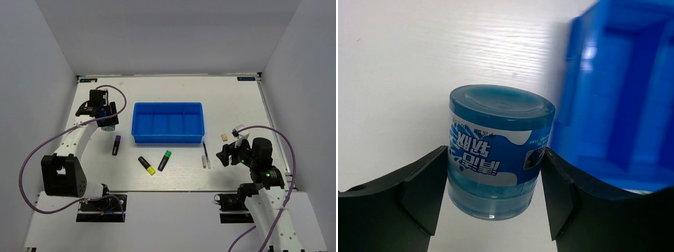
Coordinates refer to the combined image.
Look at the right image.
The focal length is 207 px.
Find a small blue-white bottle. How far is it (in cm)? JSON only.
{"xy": [496, 152], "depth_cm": 10.6}
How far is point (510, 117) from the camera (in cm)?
9.9
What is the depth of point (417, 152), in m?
0.296
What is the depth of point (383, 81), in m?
0.272
